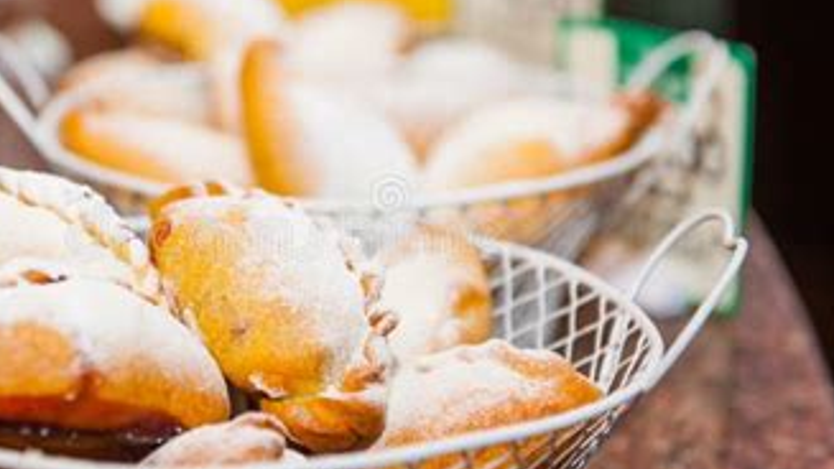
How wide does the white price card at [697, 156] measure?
7.7 cm
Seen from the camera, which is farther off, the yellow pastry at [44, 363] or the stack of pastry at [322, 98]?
the stack of pastry
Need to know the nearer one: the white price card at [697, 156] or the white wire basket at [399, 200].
the white wire basket
